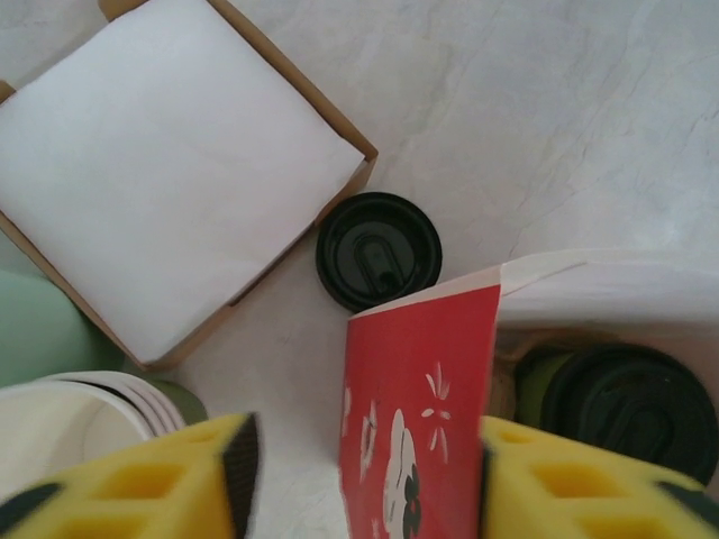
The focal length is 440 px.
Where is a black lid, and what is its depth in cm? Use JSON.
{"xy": [378, 244], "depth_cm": 33.0}
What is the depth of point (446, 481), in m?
0.092
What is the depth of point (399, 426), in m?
0.133
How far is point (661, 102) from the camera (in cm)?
40.2
